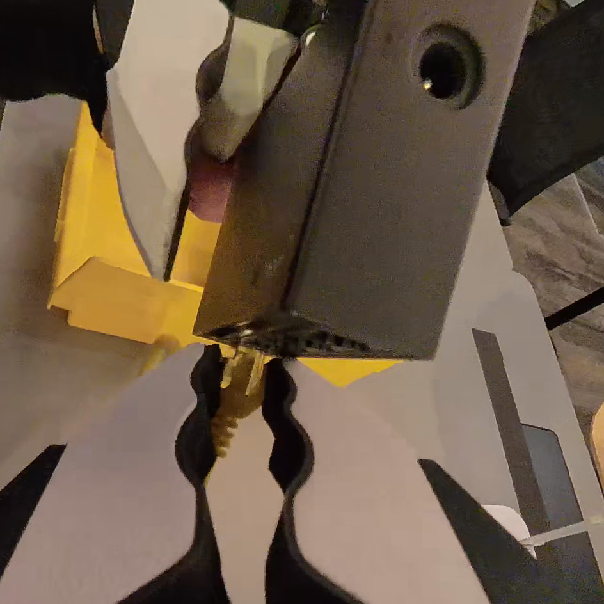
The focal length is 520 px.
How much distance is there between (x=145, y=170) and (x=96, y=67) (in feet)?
0.511

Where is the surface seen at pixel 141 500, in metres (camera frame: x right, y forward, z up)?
(-0.026, 0.075, -0.032)

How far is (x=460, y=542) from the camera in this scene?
7.4 centimetres

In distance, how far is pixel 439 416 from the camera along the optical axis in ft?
1.906

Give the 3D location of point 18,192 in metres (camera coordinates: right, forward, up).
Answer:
(-0.235, 0.426, 0.086)

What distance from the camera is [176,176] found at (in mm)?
136

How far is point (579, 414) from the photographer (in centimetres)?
219.5

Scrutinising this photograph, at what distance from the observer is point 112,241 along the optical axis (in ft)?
1.475

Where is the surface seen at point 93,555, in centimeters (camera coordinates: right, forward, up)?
(-2.9, 6.4, -3.6)

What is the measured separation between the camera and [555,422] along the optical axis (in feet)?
2.339

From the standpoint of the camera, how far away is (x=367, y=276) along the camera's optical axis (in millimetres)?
73

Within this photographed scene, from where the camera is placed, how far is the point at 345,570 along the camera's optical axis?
0.218 ft

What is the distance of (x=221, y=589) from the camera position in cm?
33.4
